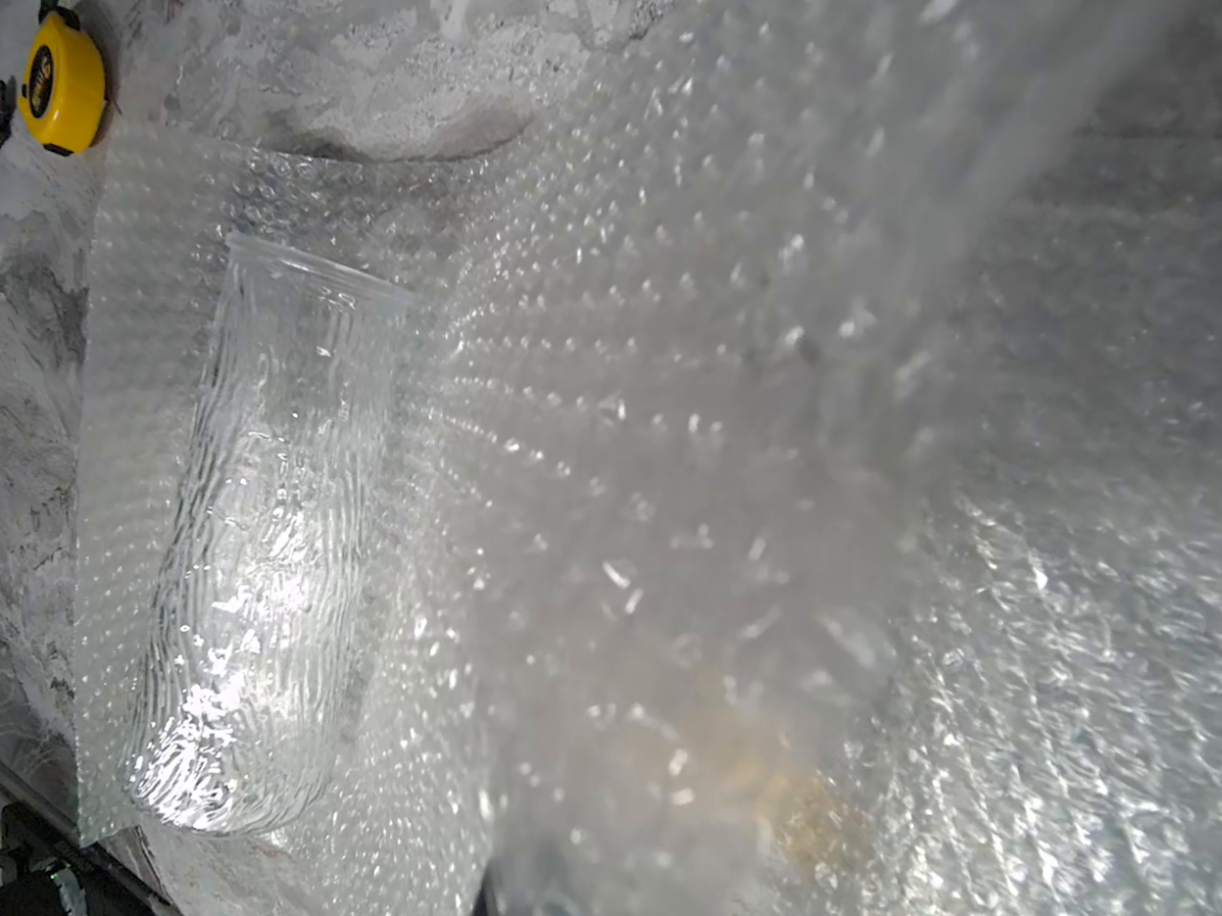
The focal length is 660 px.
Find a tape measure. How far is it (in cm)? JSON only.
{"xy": [64, 79], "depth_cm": 34.6}
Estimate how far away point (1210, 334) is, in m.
0.15
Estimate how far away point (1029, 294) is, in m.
0.16
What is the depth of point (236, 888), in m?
0.36
